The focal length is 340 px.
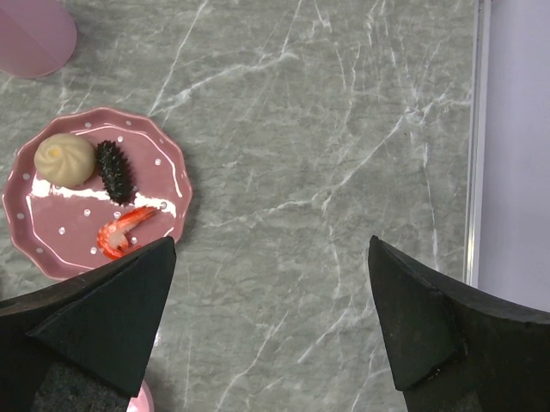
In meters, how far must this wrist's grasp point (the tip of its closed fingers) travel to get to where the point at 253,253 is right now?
0.248

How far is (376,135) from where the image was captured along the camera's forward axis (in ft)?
1.398

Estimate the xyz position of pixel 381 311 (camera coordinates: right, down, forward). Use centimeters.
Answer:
(3.8, 4.1, 12.9)

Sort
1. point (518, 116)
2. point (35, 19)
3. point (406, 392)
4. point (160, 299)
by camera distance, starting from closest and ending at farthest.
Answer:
1. point (406, 392)
2. point (160, 299)
3. point (35, 19)
4. point (518, 116)

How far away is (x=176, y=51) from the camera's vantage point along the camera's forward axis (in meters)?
0.418

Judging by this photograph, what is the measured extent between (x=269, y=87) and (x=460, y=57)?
0.866 feet

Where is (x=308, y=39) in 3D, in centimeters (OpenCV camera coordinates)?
(3.6, -21.3, 43.6)

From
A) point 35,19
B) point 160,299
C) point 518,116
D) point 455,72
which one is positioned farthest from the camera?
point 455,72

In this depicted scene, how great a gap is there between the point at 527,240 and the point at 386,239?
6.09 inches

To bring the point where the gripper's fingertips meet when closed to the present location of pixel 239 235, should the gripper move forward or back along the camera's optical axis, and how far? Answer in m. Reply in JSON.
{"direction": "forward", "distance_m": 0.245}

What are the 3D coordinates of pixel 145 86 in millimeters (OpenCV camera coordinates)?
(-165, -143, 408)

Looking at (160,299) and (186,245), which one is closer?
(160,299)

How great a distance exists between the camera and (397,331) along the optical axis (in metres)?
0.110

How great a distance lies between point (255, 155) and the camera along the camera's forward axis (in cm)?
40.8

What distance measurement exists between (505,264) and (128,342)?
1.410ft

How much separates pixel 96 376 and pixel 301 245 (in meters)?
0.319

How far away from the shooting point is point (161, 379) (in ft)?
1.200

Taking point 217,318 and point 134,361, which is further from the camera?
point 217,318

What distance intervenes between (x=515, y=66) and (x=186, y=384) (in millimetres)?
554

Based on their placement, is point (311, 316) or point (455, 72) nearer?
point (311, 316)

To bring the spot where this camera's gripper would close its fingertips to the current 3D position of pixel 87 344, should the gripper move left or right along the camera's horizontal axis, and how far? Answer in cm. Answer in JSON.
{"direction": "left", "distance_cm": 4.4}

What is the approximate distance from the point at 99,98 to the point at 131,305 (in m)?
0.374

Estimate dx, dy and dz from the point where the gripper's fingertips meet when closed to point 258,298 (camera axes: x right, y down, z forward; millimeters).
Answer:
(-21, 89, 237)

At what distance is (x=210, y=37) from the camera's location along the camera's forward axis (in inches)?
16.70

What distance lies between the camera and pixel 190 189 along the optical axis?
0.372 meters

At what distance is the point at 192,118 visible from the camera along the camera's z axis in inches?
16.06

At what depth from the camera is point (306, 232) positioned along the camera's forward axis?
402 mm
